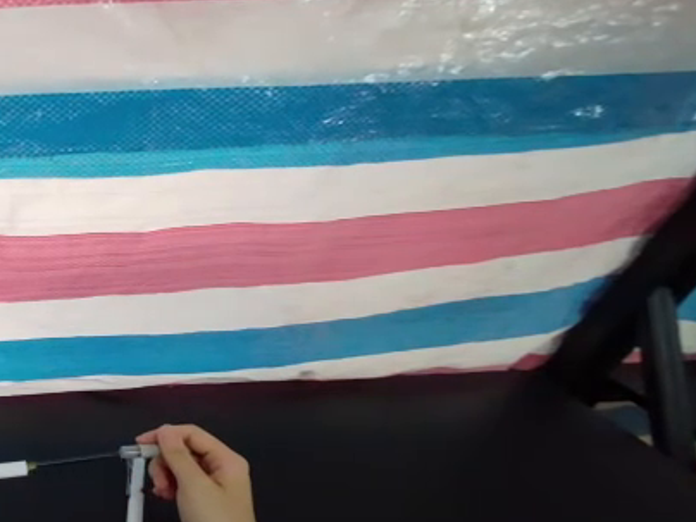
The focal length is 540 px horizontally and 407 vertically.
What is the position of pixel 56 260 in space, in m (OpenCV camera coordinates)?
(-0.181, 0.000, 0.352)

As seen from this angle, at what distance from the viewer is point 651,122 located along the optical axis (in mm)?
484

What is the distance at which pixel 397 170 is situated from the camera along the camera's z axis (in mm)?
439

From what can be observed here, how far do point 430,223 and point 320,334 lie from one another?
15.1 centimetres

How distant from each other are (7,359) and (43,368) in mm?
40

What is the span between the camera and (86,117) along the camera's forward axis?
0.293 metres

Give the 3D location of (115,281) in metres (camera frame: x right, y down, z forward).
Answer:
(-0.150, 0.021, 0.389)

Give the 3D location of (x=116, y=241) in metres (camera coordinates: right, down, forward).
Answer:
(-0.141, -0.018, 0.367)

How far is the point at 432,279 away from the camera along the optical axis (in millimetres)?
570

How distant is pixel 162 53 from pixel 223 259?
0.650 feet

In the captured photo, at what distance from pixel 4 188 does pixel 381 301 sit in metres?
0.352

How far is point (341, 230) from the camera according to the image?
1.511ft

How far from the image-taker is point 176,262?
1.328 feet

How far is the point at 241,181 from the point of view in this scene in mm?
379

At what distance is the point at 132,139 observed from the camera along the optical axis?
318 millimetres

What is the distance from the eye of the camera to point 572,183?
0.556m
